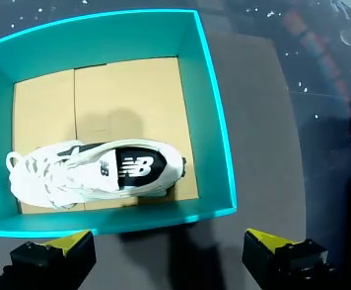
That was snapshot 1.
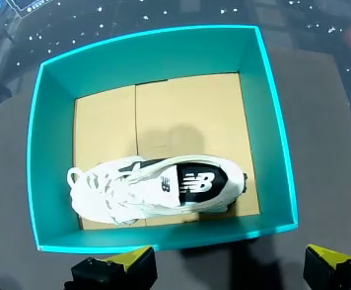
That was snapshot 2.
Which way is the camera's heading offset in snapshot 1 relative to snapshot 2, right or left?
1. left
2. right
2
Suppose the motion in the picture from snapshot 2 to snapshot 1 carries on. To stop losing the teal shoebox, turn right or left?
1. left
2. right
1
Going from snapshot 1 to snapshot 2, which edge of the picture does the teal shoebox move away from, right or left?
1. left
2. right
1
